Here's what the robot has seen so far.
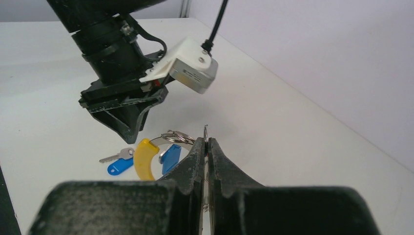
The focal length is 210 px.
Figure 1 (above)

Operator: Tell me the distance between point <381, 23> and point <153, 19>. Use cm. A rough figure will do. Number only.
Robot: 68
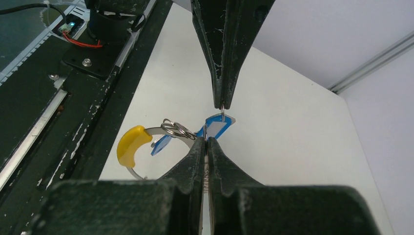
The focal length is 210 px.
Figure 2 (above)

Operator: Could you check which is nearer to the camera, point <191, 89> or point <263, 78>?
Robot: point <191, 89>
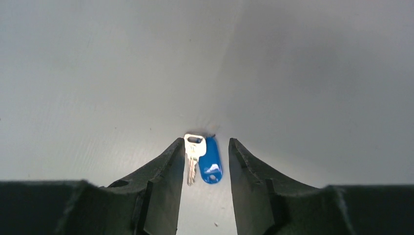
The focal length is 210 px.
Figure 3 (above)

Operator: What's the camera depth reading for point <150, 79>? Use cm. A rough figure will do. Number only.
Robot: 21
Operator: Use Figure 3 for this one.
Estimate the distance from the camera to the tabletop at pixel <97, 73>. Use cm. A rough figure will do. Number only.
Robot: 21
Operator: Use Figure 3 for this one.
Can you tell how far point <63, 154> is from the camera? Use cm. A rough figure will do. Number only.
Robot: 23
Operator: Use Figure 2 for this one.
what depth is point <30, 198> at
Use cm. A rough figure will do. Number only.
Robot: 24
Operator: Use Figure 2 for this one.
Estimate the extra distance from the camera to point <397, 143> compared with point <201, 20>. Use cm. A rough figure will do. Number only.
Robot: 47
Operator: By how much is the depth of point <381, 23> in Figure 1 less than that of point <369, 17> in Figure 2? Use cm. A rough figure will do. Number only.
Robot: 13
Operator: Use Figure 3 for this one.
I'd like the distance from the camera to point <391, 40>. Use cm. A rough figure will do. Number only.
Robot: 18
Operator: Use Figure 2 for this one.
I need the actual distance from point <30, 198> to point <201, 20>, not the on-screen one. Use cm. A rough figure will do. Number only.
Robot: 27
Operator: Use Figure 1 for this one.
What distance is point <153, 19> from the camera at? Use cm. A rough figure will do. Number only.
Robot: 76
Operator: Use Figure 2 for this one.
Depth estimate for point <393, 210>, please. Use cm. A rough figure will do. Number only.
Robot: 55
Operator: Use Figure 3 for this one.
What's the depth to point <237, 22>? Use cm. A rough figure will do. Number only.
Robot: 20
